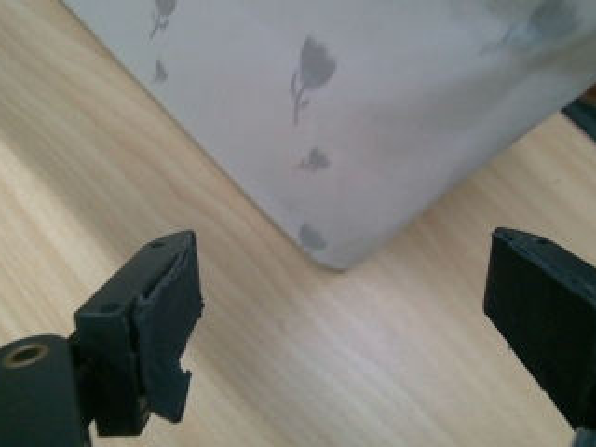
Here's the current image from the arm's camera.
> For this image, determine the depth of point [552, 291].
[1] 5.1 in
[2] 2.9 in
2
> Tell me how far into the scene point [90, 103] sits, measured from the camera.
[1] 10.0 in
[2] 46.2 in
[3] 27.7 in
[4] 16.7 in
1
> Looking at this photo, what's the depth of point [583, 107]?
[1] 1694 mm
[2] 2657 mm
1
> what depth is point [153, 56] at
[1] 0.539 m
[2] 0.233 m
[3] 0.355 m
2
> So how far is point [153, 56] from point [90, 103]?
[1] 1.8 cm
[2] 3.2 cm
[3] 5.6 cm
3
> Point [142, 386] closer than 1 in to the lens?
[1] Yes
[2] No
2
